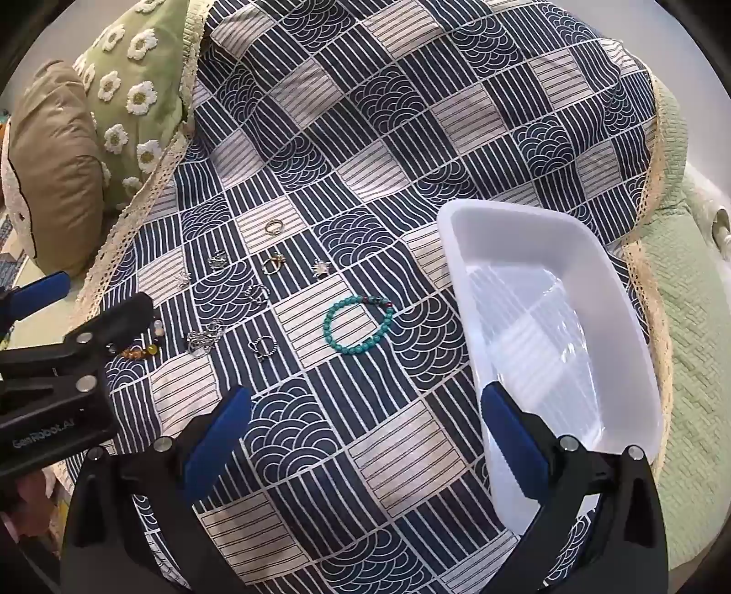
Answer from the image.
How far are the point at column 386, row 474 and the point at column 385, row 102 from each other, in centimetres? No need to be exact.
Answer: ~39 cm.
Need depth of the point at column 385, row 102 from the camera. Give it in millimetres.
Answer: ~279 mm.
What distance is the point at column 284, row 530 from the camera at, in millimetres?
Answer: ~163 mm.
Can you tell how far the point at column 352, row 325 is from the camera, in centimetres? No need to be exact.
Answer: ~25 cm.
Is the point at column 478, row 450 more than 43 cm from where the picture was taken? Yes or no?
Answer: No.
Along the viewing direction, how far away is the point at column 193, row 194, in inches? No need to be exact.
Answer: ~13 in.
